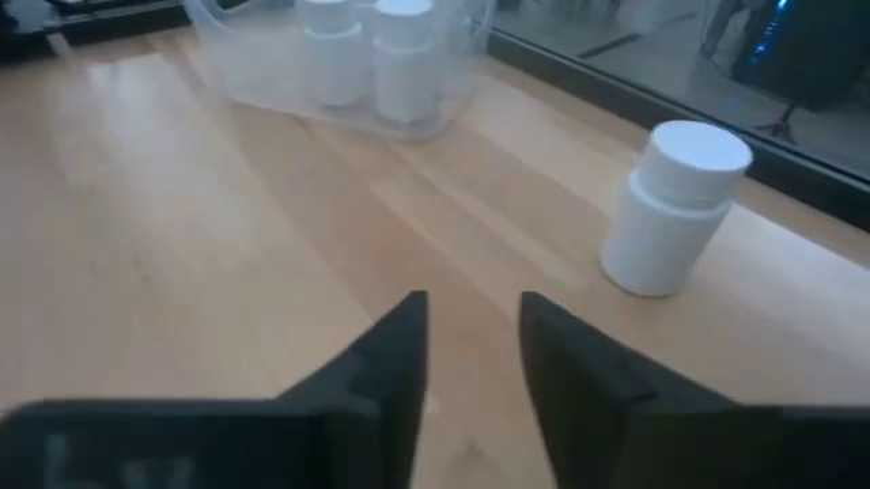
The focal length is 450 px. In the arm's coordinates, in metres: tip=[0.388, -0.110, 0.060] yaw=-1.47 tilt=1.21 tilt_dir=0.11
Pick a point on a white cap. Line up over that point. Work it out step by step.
White cap: pixel (696, 158)
Where the gripper would land: (468, 452)
Gap right in the image: about 0.088 m
Gap up in the image: about 0.079 m
Image right, in the arm's axes = (cos(yaw), sin(yaw)) = (cos(-1.47), sin(-1.47)) = (0.101, -0.995)
Image up, in the arm's axes = (-sin(yaw), cos(yaw)) = (0.995, 0.101)
Move = gap right * image right + gap up * image up = 0.088 * (0.101, -0.995) + 0.079 * (0.995, 0.101) = (0.087, -0.080) m
Target = tip + move = (0.388, -0.110) + (0.087, -0.080) = (0.475, -0.190) m
Length of the move = sqrt(0.087^2 + (-0.080)^2) = 0.118 m
Lined up before the move (within 0.02 m)? 0.118 >= 0.02, so no
